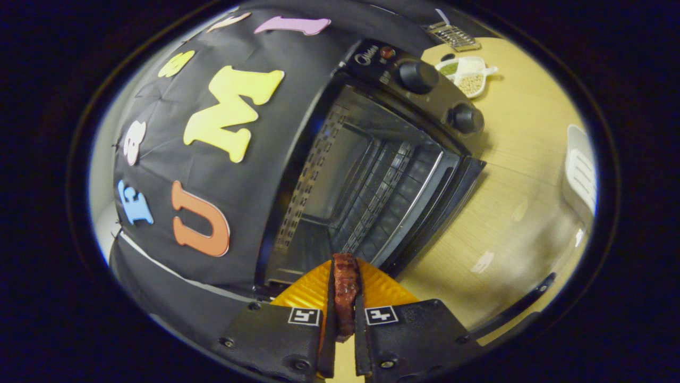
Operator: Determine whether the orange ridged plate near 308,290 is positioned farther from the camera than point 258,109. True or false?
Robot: false
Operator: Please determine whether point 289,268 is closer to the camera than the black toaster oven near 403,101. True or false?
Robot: false
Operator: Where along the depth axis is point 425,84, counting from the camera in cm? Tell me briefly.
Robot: Somewhere near 9.9cm.
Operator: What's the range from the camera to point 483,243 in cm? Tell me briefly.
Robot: Its depth is about 13.0cm.
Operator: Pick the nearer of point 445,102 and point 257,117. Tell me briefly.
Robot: It looks like point 445,102 is nearer.
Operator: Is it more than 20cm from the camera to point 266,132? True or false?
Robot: true
